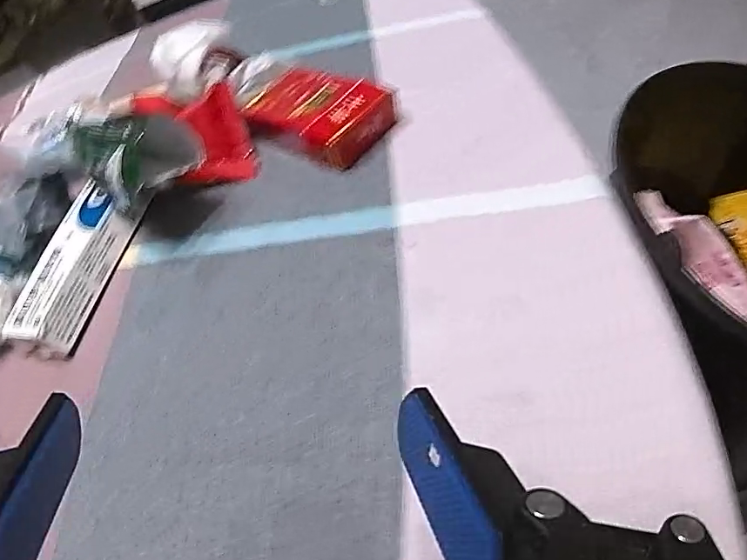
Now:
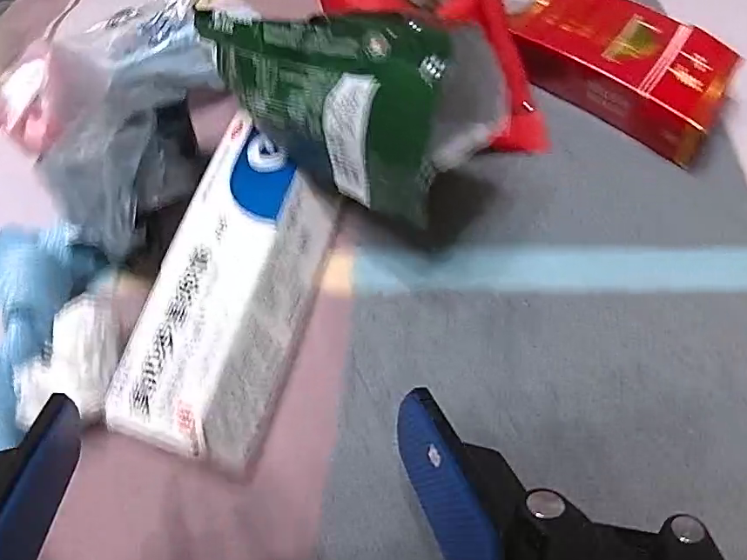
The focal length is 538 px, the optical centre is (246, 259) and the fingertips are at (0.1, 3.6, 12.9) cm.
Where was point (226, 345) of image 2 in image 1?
[59, 289]
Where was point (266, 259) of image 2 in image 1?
[85, 246]
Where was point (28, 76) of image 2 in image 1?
out of view
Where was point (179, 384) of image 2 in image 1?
[36, 309]
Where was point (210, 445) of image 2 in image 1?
[49, 338]
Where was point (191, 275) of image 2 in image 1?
[51, 260]
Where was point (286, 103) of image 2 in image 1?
[96, 167]
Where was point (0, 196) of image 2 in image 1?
out of view
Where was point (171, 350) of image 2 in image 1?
[36, 295]
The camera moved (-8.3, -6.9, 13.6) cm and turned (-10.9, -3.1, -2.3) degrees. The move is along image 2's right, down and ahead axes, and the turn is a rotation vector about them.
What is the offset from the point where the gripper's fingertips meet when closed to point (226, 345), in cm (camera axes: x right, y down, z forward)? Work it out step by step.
Match in image 1: (59, 289)
Lens distortion: small
With the camera's turn undone = (59, 289) rotated by (10.9, 3.1, 2.3) degrees = (91, 180)
Parallax in y = 180 - 345 = -165 px
Pixels from centre = 180 - 259 = -79 px
Depth = (focal length × move down - pixels from centre × move ahead) / parallax = (538 × (-6.9) - (-79) × 13.6) / (-165) = (-3712.2 - (-1074.4)) / (-165) = -2637.8 / (-165) = 16.0 cm
Right of the camera = (x - centre x) × depth / focal length = (226 - 246) × 16.0 / 538 = -0.6 cm
Down from the camera = (y - centre y) × depth / focal length = (345 - 259) × 16.0 / 538 = 2.6 cm
Offset = (right, down, depth) - fingertips = (-0.6, 2.6, 16.0) - (0.1, 3.6, 12.9) = (-0.7, -1.0, 3.1) cm
If I closed now, would that point be between the fingertips? no
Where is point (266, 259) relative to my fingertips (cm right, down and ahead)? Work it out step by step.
Match in image 1: (85, 246)
Lens distortion: too large to triangulate
Estimated depth ≈ 16.9 cm
Right of the camera = (x - centre x) × depth / focal length = (266 - 246) × 16.9 / 538 = 0.6 cm
Down from the camera = (y - centre y) × depth / focal length = (259 - 259) × 16.9 / 538 = 0.0 cm
Offset = (right, down, depth) - fingertips = (0.6, 0.0, 16.9) - (0.1, 3.6, 12.9) = (0.5, -3.6, 4.0) cm
If I closed now, would that point be between the fingertips? no
